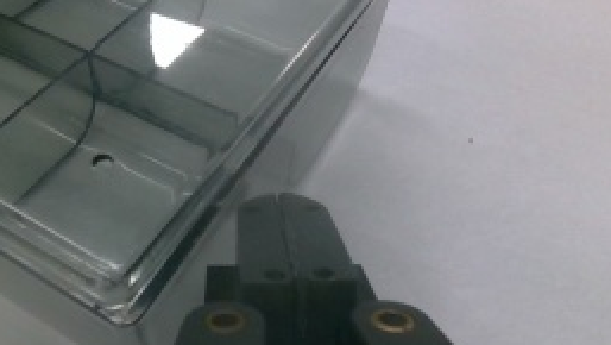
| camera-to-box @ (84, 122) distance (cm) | 14.6 |
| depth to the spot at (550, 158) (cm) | 17.0 |
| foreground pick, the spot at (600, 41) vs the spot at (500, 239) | spot at (500, 239) |
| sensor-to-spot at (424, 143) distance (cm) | 16.6 |
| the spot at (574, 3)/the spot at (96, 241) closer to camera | spot at (96, 241) |
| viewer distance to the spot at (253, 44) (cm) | 18.4 |
